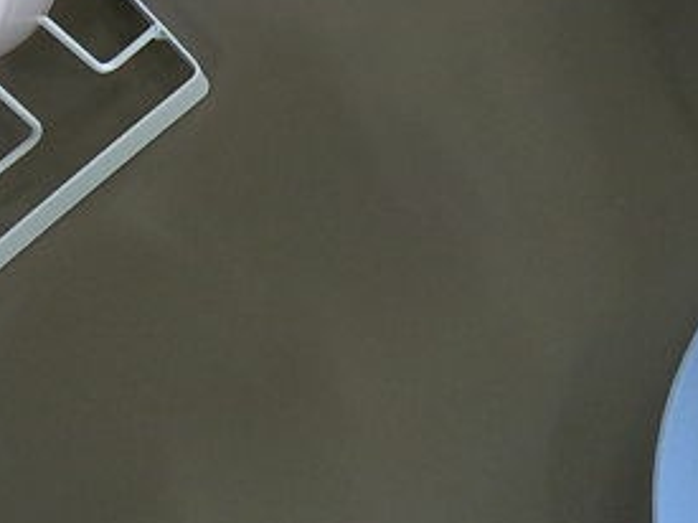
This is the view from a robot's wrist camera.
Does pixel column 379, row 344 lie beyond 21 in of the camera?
No.

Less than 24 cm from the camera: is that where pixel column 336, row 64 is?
No.

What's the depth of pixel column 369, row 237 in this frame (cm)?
~39.2 cm.

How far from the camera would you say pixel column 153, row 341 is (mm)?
~393 mm.

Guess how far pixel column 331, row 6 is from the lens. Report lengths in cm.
~41.8 cm.

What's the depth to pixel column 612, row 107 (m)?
~0.392 m.

